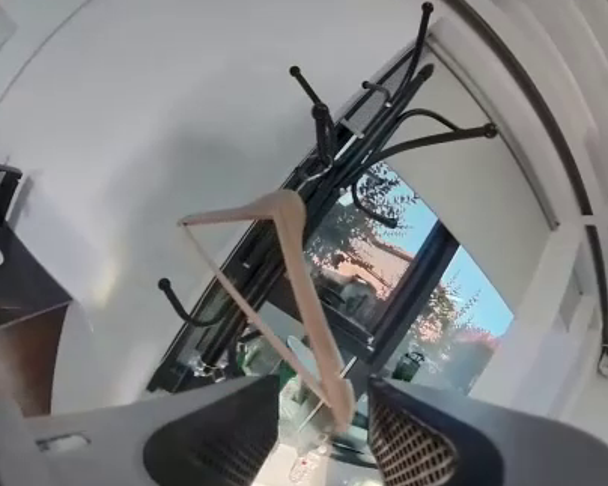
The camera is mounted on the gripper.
the point at (x=497, y=381) z distance from camera - 0.948 m.
the point at (x=262, y=218) to the point at (x=407, y=100) straight line - 0.356 m.
distance from camera to the coat rack at (x=402, y=116) - 0.387 m.
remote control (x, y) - Not in this picture.
